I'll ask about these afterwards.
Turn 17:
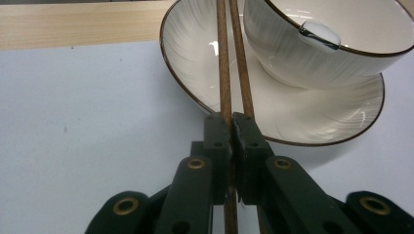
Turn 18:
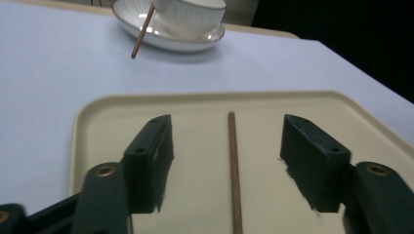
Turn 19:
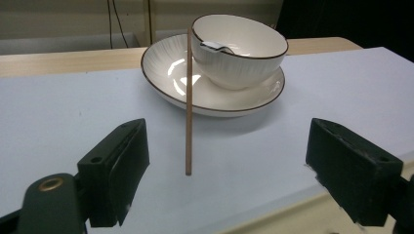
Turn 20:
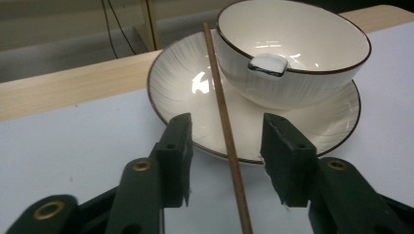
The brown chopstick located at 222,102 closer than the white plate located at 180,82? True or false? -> true
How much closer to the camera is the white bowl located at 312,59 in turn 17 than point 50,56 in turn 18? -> 12.1 centimetres
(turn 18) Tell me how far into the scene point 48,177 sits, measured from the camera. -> 14.6 centimetres
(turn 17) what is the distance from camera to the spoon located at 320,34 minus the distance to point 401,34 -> -5.6 centimetres
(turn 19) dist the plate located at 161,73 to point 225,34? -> 10.1 centimetres
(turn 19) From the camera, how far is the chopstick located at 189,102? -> 20.4 centimetres
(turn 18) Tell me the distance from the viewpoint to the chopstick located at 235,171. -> 18.6 centimetres
